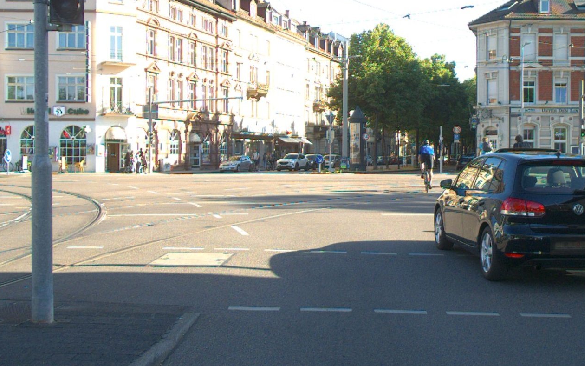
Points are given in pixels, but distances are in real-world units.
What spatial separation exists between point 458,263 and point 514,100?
162 ft

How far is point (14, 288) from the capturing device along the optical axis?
7.93m

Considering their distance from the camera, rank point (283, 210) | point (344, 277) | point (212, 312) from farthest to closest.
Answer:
point (283, 210), point (344, 277), point (212, 312)

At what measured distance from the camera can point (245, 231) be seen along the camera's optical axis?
13022 millimetres

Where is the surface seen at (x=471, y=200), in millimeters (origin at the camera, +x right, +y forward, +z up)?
(2355, 9759, -217)

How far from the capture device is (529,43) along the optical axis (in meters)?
56.3

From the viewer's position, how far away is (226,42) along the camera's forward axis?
7484 cm

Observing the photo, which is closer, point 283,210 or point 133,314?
point 133,314

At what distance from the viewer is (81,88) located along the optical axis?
58.7 m

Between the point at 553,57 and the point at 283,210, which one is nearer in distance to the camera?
the point at 283,210

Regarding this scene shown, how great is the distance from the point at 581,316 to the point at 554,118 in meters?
52.7

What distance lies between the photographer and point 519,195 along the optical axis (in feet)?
27.2

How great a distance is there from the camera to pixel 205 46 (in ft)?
234

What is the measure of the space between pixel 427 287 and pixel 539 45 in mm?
52309

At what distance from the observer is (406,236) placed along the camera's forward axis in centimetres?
1275

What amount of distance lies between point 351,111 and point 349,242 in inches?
2368

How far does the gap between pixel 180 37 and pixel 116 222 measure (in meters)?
54.1

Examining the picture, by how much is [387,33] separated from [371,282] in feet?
206

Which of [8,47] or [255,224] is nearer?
[255,224]

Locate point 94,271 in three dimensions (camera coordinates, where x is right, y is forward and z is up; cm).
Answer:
(-226, 889, -96)

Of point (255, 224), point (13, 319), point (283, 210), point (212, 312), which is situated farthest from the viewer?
point (283, 210)

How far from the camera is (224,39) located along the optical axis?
74629 millimetres

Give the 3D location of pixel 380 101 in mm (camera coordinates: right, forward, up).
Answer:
(8048, 68414, 7103)
